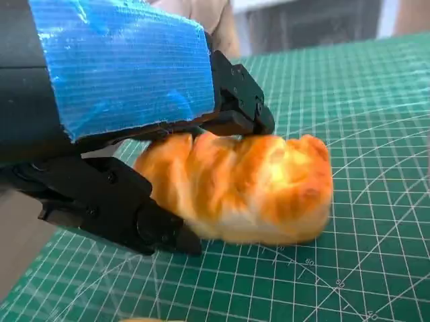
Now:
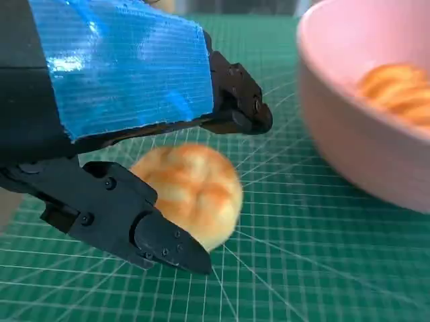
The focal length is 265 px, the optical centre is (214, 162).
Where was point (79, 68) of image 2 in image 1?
moved
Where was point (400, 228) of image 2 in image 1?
out of view
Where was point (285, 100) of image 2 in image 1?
[376, 177]
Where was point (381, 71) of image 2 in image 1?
out of view
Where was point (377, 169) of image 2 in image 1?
out of view
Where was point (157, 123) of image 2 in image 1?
on the gripper
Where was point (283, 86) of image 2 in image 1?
[368, 148]
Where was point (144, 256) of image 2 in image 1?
on the gripper
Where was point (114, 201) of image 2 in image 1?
on the gripper
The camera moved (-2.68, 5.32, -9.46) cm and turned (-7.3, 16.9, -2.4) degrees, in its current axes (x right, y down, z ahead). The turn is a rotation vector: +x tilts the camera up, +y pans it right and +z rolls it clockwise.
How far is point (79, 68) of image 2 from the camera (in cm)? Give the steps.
Match in image 1: it moved, so can't triangulate
Depth by eye ≈ 5.7 cm
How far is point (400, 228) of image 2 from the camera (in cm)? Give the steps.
Match in image 1: out of view, so can't triangulate
Depth by eye ≈ 17.8 cm
